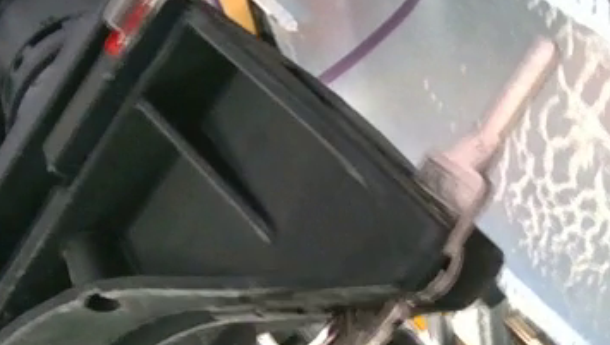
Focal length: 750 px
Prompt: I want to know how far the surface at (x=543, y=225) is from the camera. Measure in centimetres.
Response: 57.7

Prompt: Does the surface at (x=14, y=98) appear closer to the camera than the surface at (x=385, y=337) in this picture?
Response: no

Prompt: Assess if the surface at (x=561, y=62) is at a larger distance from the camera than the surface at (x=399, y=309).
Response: yes

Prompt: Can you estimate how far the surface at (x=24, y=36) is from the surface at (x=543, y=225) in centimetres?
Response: 44.6

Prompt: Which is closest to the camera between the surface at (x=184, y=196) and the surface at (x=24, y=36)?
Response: surface at (x=184, y=196)

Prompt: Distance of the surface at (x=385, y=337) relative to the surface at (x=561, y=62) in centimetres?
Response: 35.6

